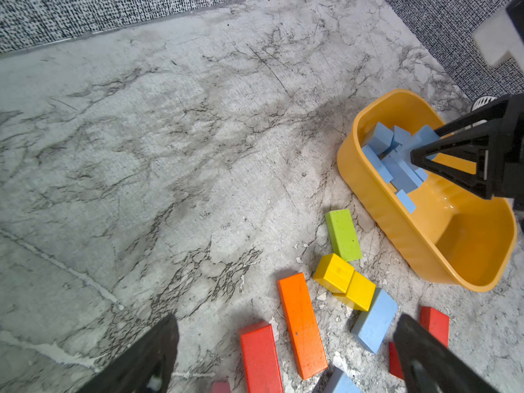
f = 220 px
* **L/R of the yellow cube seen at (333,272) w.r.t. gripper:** Right
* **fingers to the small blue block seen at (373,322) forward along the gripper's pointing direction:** 9 centimeters
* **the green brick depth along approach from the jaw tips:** 15 centimeters
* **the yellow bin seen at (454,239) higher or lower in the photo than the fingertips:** Higher
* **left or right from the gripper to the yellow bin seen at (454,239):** Right
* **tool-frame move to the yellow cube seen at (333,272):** Right: 5 centimeters; down: 8 centimeters; forward: 11 centimeters
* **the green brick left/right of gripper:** Right
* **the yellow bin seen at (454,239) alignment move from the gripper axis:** Right: 25 centimeters; down: 11 centimeters
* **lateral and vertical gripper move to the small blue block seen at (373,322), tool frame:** Right: 10 centimeters; down: 13 centimeters
